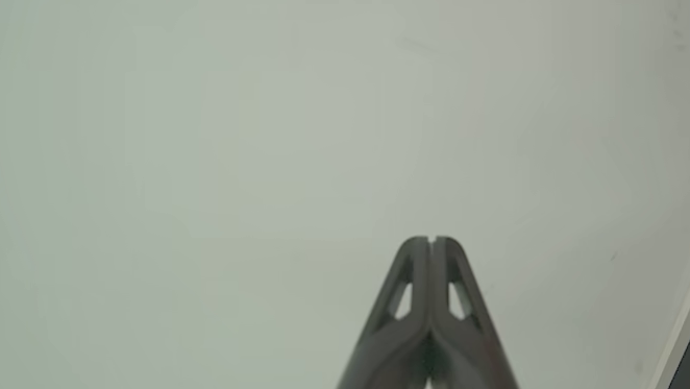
Operator: distance camera the spot at (x=11, y=227)
Roughly is fine.
Robot: 68 centimeters.
Operator: In this image, is the spot at (x=92, y=190) over 140 centimeters away from the camera? (Y/N)
Robot: N.
Operator: Along the viewing direction, how far away is the spot at (x=275, y=274)? Roughly is fine.
Robot: 69 centimeters.
Operator: Is the spot at (x=383, y=0) more than 98 centimeters from where the picture was taken? (Y/N)
Robot: N.
Operator: I want to know how far the spot at (x=383, y=0) is from the spot at (x=11, y=227). Roughly is fine.
Robot: 52 centimeters.
